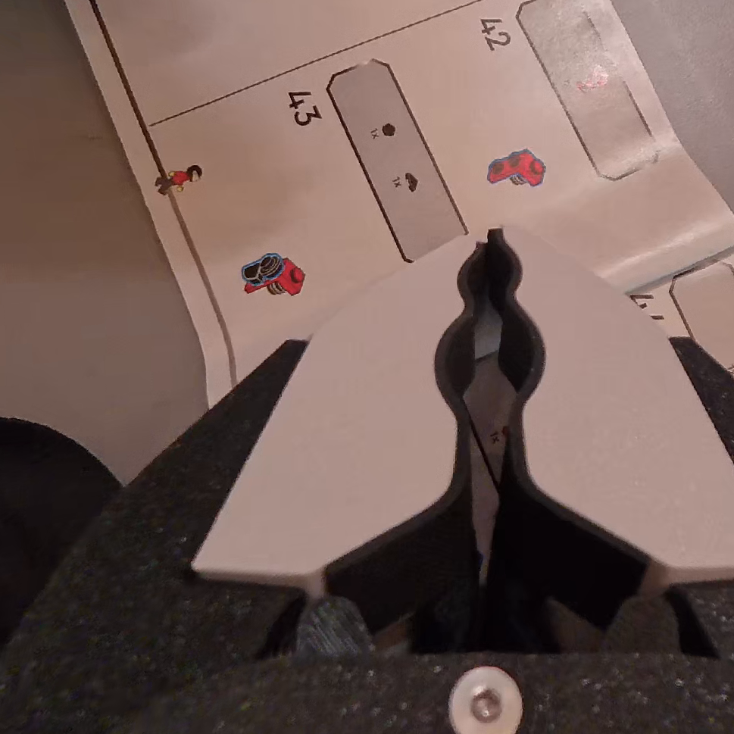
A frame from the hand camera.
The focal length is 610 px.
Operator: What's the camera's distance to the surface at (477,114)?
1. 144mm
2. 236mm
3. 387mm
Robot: 1.
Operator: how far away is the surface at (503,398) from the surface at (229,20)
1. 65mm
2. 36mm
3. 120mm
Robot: 3.
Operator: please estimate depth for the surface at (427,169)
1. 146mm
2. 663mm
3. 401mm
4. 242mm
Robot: 1.
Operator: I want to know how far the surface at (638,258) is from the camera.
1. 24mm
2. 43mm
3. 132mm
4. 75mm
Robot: 3.
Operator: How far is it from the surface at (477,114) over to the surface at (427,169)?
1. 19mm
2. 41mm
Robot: 1.
